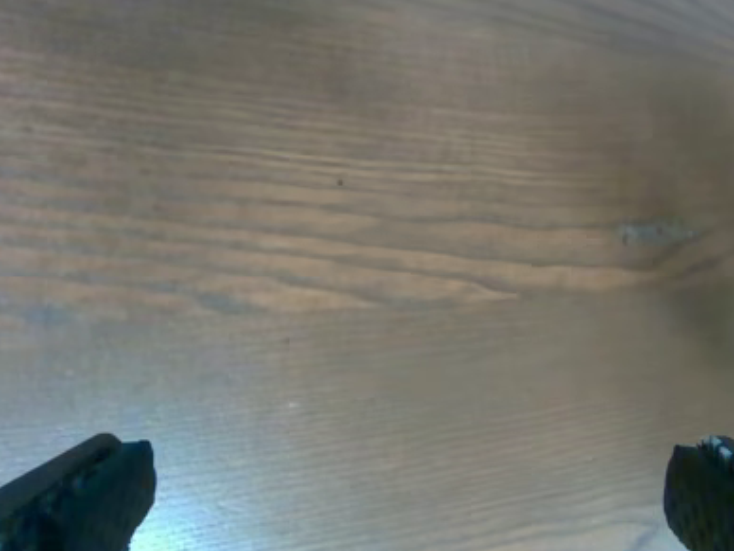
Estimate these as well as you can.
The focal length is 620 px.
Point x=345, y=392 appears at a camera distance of 37 cm.
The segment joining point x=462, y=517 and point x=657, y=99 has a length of 36 cm.
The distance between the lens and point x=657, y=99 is 48 cm.
